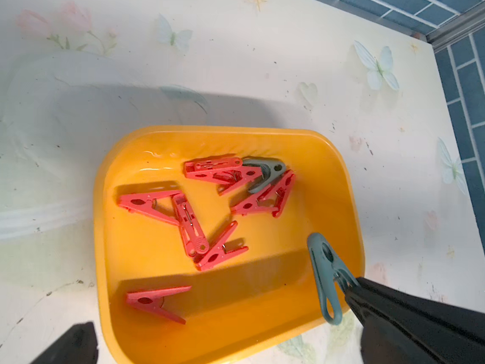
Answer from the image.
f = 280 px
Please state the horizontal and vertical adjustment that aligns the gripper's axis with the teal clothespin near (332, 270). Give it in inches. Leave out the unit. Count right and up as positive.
(3.3, -3.6)

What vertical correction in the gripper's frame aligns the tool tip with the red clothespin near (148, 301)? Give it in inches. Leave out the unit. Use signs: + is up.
-4.7

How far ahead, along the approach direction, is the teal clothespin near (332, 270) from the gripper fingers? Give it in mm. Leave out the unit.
108

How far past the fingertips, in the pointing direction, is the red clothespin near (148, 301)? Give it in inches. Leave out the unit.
4.1

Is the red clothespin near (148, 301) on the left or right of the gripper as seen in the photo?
left

